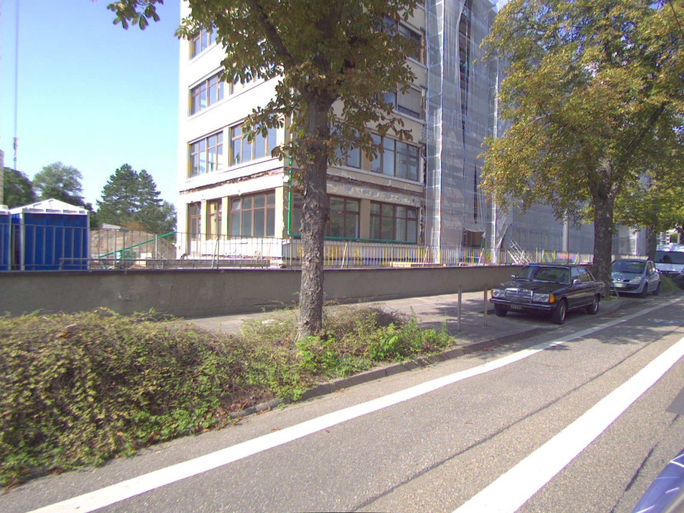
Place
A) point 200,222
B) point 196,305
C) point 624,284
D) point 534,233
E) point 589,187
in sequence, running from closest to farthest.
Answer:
point 196,305
point 589,187
point 624,284
point 200,222
point 534,233

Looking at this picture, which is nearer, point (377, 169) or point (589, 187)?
point (589, 187)

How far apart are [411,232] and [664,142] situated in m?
15.8

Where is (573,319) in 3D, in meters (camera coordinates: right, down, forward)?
(5.93, 1.56, 10.86)

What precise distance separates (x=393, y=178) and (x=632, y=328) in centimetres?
1925

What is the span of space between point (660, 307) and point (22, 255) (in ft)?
57.1

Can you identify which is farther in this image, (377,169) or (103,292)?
(377,169)

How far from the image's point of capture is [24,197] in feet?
220

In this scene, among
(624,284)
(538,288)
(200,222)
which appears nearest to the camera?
(538,288)

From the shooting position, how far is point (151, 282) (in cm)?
834

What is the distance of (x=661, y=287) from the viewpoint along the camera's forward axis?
1895cm

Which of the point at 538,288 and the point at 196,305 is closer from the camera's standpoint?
the point at 196,305

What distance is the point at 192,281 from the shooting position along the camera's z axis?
29.2ft

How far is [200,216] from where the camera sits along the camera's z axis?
2827cm

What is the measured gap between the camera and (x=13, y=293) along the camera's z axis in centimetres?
686

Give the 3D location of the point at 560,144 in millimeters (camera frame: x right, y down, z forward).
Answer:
(6256, -3085, 12100)

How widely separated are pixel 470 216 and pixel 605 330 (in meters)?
22.6

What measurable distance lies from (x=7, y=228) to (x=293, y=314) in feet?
21.0

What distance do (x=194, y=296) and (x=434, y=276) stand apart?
28.7 feet

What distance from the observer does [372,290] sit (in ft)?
41.8

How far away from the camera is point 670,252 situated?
86.6 feet

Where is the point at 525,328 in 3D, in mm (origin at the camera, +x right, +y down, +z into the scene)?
(3847, 1454, 8912)

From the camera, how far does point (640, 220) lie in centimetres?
2430
